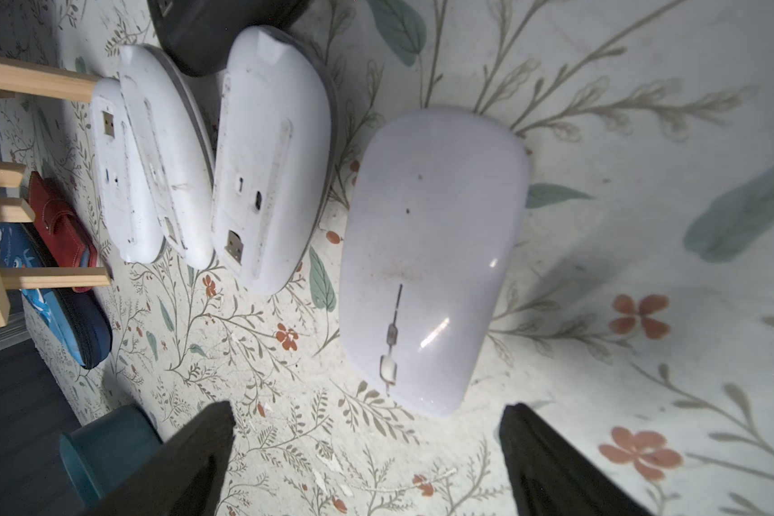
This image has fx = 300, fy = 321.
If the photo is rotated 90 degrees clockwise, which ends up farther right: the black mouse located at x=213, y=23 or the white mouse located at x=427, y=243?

the black mouse

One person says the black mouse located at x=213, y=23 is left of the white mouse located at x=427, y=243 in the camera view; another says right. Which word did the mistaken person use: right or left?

right

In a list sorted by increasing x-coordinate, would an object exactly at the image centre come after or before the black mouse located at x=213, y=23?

after

